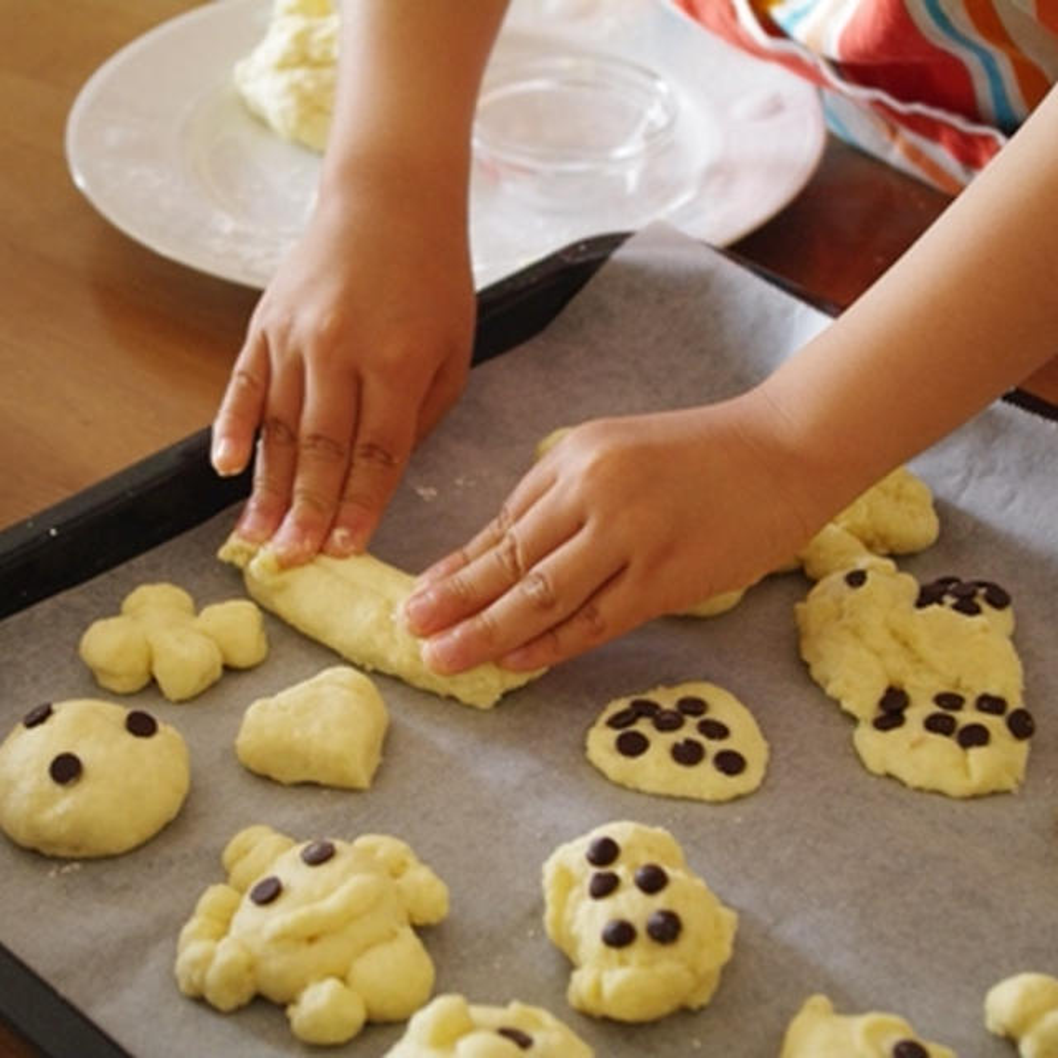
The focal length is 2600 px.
The actual length of the small dough ball at pixel (316,731) is close to 4.9 centimeters.
The width across the bread dough at pixel (359,619) works out to 3.4 centimeters.
Between the shaped dough figure at pixel (314,933) and the bread dough at pixel (359,619), the one lying at greater depth is the bread dough.
A grasp on the shaped dough figure at pixel (314,933) requires a jaw opening of about 7.8 centimeters.
Measured point to point, the small dough ball at pixel (316,731) and the shaped dough figure at pixel (314,933) are 8.2 centimeters apart.
